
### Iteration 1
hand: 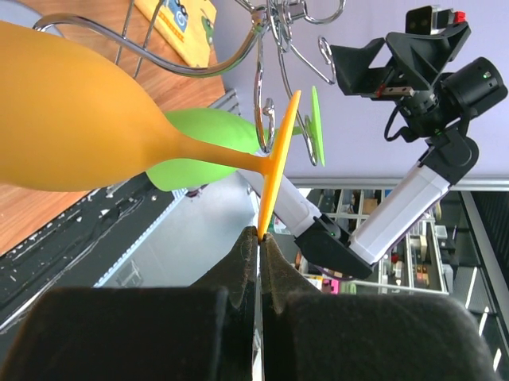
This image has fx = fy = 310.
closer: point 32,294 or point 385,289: point 32,294

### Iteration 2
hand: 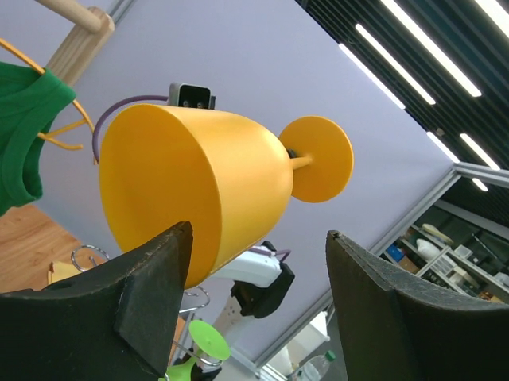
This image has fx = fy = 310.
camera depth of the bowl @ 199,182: 145mm
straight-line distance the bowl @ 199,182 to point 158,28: 872mm
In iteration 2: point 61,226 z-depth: 982mm
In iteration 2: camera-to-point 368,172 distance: 925mm
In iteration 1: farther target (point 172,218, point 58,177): point 172,218
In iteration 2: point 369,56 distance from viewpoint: 3530mm
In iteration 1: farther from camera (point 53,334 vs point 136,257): point 136,257
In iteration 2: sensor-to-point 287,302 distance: 1026mm
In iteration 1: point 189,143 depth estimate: 151mm
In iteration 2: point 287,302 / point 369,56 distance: 3370mm
